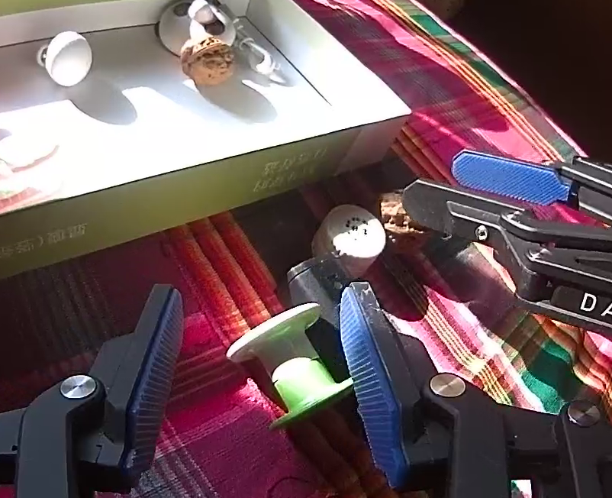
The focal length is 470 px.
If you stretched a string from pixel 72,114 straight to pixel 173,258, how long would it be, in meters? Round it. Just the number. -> 0.09
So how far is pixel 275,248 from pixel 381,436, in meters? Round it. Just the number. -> 0.12
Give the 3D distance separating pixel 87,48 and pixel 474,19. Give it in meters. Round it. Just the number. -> 1.00
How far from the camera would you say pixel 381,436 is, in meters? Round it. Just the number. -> 0.08
